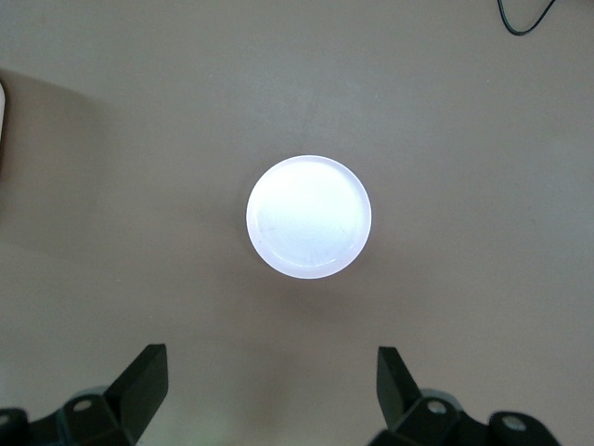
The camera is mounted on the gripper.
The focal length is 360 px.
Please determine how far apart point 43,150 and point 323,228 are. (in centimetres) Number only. 43.9
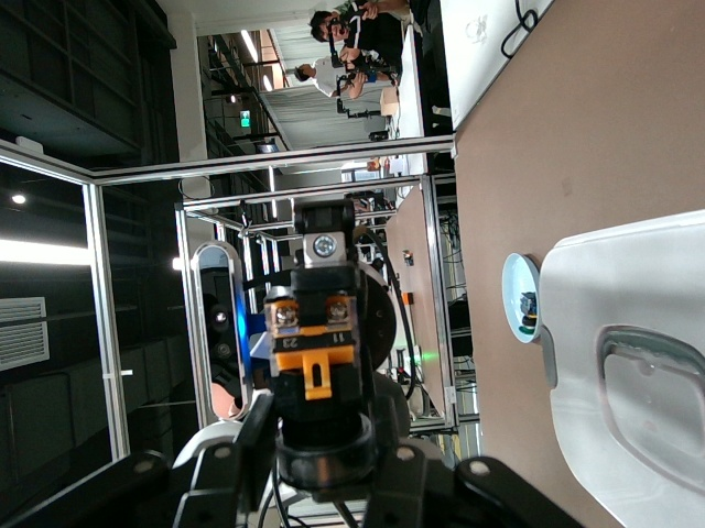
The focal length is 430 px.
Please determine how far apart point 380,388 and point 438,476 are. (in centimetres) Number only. 10.5
